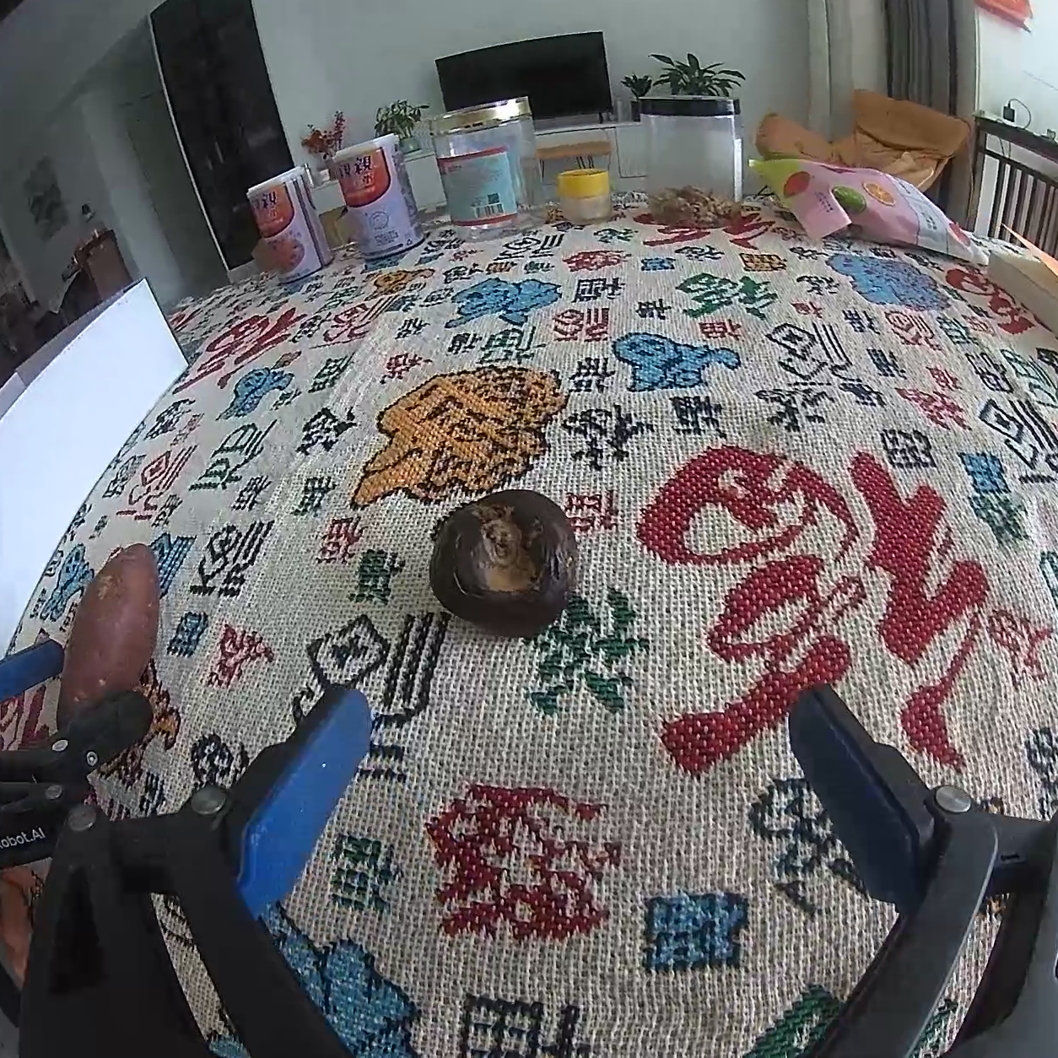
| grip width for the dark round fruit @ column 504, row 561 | 4 cm. |
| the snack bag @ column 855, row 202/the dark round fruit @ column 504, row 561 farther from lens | The snack bag. |
